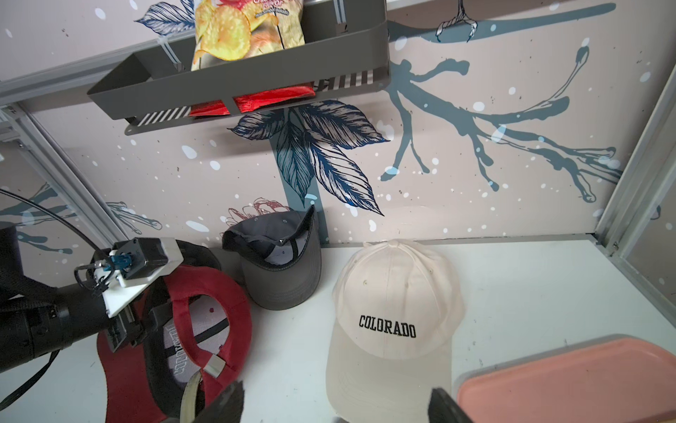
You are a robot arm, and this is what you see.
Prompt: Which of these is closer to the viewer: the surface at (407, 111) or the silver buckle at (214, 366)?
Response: the silver buckle at (214, 366)

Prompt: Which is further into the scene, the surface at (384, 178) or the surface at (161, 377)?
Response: the surface at (384, 178)

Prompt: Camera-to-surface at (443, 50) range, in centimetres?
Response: 38.5 centimeters

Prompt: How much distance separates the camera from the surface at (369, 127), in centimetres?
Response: 46.9 centimeters

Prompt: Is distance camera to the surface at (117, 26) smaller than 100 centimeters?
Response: yes

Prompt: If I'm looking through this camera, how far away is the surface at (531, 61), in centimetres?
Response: 37.5 centimeters

